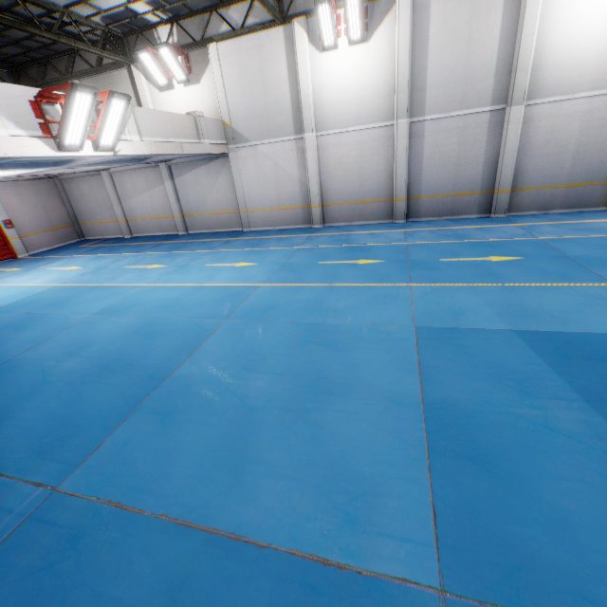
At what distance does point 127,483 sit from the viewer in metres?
3.40

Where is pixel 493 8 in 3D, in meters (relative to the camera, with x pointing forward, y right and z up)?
(10.35, 6.49, 10.08)

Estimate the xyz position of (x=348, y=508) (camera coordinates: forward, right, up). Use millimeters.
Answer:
(2891, 429, -1956)

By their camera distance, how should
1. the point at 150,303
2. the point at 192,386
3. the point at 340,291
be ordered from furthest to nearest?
the point at 150,303, the point at 340,291, the point at 192,386

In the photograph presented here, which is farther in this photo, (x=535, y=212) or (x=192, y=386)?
(x=535, y=212)

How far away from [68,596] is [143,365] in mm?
3420

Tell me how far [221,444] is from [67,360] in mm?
4315

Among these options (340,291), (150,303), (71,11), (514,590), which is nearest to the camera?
(514,590)

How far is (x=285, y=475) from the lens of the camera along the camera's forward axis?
3.27 metres

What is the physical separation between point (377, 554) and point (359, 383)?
7.01ft

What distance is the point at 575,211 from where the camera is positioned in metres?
12.2

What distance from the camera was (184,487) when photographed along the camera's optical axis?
3279 millimetres

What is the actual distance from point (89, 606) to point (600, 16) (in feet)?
58.6

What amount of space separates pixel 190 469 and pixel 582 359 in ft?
18.1

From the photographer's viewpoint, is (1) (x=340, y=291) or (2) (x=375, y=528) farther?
(1) (x=340, y=291)

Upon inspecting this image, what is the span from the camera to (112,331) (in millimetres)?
6961

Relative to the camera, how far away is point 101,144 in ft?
26.9

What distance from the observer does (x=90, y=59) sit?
14688 mm

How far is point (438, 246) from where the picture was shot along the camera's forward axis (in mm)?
10094

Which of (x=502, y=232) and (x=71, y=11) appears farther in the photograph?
(x=71, y=11)

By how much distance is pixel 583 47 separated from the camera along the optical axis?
33.5 feet

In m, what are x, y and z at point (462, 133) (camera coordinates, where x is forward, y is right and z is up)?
(12.07, 6.32, 6.77)

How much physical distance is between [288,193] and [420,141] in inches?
244
